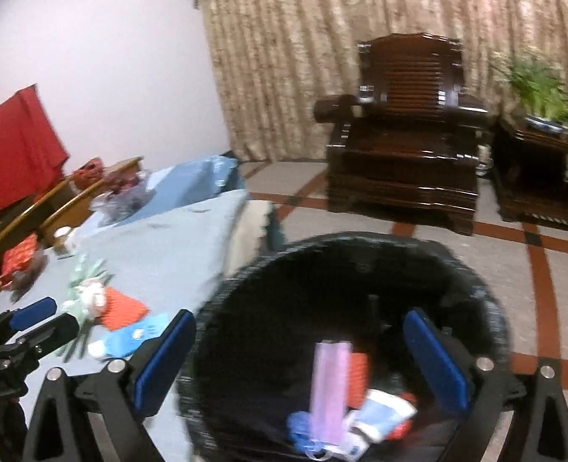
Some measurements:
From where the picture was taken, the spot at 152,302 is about 0.36 m away.
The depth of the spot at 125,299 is 0.35 m.
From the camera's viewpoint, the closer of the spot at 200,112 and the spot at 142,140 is the spot at 142,140.
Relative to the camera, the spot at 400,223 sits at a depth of 1.20 m.
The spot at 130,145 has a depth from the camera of 1.76 m.
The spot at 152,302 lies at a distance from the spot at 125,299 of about 0.05 m.
